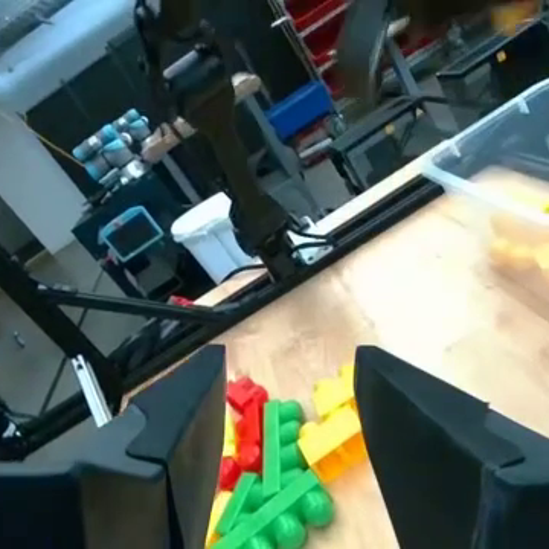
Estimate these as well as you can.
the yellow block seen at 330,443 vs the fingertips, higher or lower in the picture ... Lower.
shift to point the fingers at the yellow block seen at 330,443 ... Right 67 mm and down 259 mm.
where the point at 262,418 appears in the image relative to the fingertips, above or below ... Below.
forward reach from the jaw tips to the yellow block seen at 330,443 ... 290 mm.
